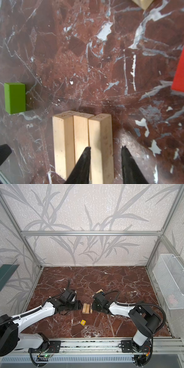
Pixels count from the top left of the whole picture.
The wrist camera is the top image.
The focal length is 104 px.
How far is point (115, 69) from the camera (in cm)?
11.4
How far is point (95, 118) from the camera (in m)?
0.11
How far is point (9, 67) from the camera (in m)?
0.28
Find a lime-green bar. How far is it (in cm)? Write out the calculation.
Pixel: (15, 97)
Endpoints: (15, 82), (16, 113)
Apparent span = √((16 - 15)² + (113 - 82)²) = 31 px
True span ≈ 6.4 cm
Distance = focal length · true span / apparent span = 104 · 6.4 / 31 = 21.5 cm
